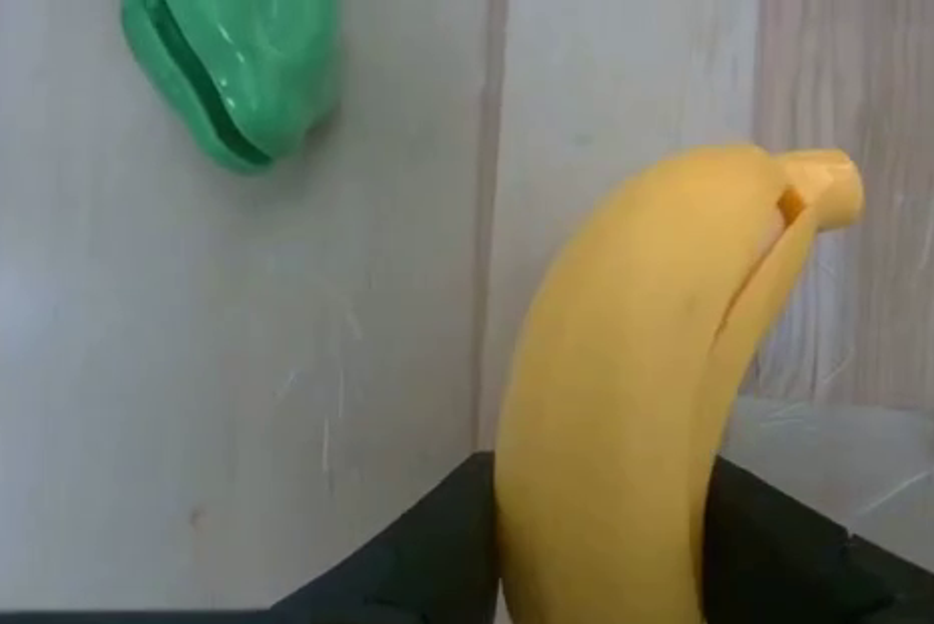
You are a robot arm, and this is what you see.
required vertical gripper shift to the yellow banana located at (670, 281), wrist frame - up by 3.7 cm
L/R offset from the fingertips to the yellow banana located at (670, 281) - right by 0.7 cm
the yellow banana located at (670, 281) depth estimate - 8.2 cm
